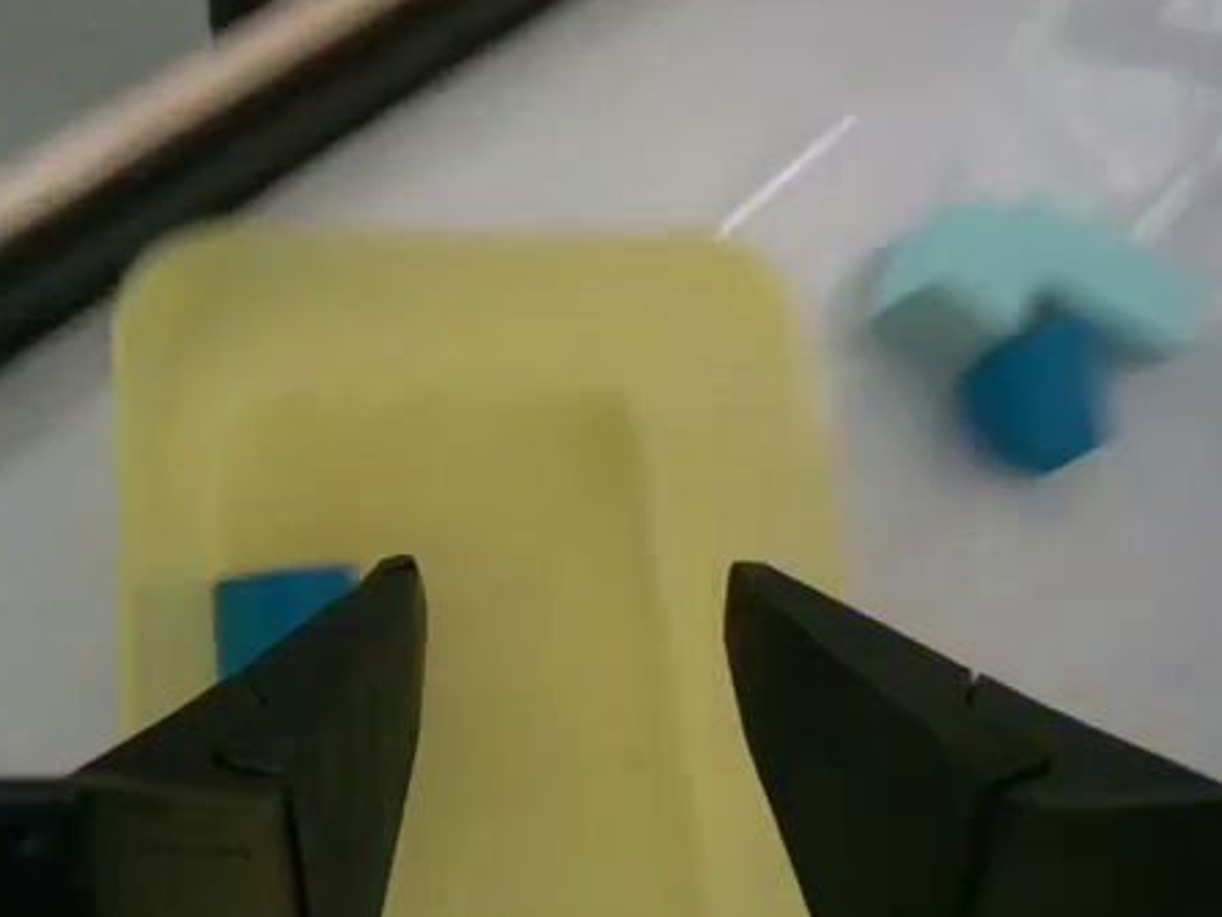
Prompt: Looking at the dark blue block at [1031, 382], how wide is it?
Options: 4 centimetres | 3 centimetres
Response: 4 centimetres

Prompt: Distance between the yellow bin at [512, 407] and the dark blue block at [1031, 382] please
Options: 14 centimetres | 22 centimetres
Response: 14 centimetres

